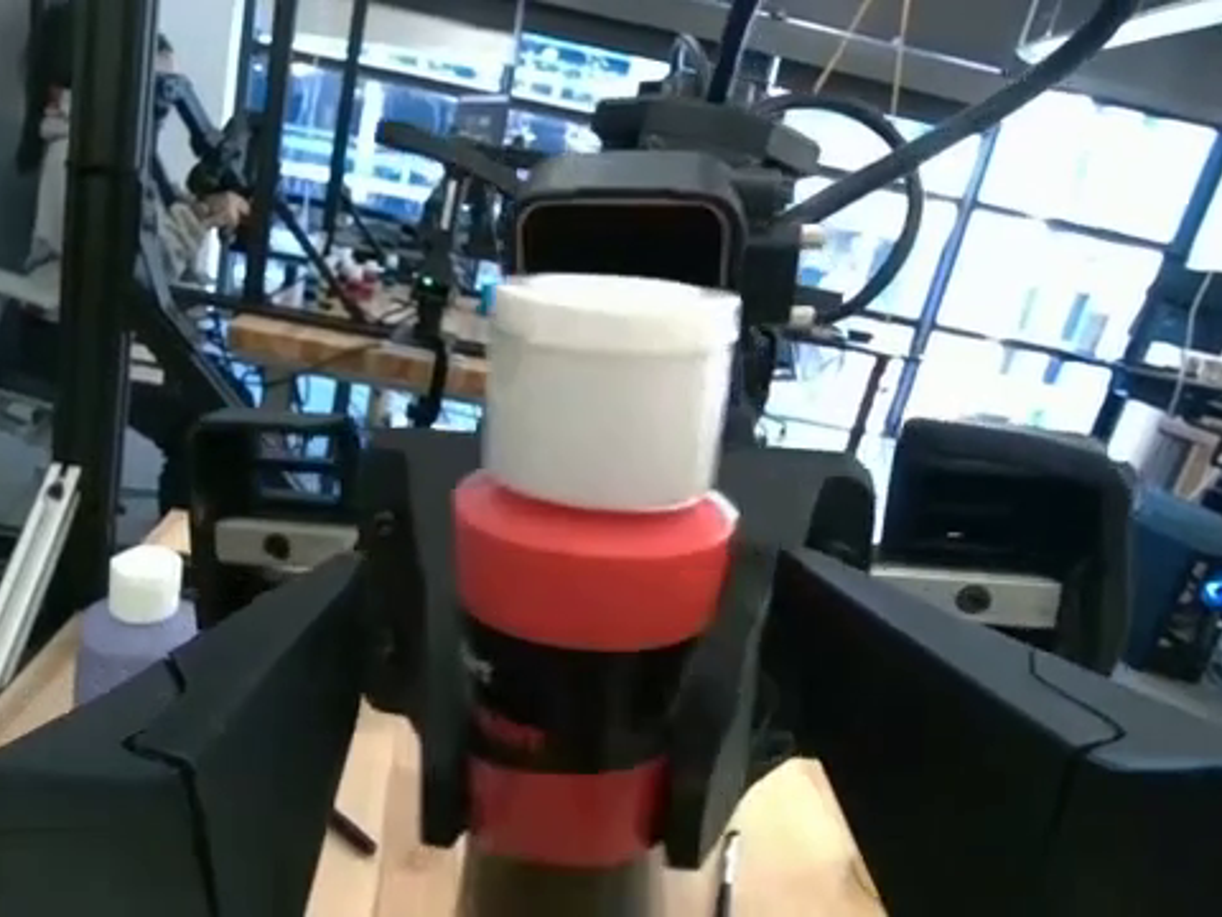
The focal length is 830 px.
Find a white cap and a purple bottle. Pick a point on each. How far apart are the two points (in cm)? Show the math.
White cap: pixel (146, 569), depth ~ 33.1 cm
Purple bottle: pixel (141, 622), depth ~ 33.1 cm
Offset across the image ~ 2.1 cm
Depth offset = 33.1 - 33.1 = 0.0 cm
Straight-line distance = sqrt(offset across the image**2 + depth offset**2) = sqrt(2.1**2 + 0.0**2) = 2.1 cm
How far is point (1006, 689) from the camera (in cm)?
6.9
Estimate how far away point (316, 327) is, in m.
1.625
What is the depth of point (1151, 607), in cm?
289.7
